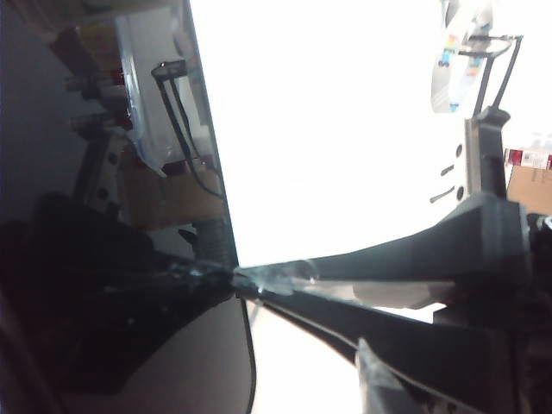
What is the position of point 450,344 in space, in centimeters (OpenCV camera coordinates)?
(4.8, 3.9, 11.2)

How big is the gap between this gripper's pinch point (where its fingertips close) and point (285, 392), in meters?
0.128

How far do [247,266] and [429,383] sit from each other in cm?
6.9

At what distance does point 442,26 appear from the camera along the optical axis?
293mm

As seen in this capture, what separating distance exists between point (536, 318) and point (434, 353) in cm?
3.4

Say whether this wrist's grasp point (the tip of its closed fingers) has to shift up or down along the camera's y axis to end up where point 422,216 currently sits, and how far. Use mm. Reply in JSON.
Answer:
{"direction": "up", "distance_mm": 31}

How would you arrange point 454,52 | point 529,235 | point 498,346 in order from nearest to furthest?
point 498,346, point 529,235, point 454,52

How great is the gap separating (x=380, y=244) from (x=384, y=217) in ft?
0.516

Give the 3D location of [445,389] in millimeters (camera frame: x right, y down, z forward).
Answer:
(45, 50, 109)

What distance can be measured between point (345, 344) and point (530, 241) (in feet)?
0.229

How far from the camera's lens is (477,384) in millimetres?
107

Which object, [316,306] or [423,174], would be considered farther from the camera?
[423,174]

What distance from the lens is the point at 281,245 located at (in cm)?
17.5

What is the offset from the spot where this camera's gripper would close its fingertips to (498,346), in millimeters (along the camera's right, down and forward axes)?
(68, 0, 12)

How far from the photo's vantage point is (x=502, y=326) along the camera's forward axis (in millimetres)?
117

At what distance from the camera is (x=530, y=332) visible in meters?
0.114

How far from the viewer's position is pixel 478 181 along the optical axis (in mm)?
163

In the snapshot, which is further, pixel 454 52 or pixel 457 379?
pixel 454 52

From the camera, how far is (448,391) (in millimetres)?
109

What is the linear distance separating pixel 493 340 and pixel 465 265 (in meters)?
0.022

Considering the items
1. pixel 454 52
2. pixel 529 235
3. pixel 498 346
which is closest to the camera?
pixel 498 346

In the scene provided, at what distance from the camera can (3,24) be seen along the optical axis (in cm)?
7.4

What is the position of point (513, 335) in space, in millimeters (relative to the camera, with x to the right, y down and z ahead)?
(64, 35, 109)

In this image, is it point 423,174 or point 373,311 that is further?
point 423,174

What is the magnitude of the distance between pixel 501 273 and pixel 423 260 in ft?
0.073

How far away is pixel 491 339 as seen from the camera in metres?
0.109
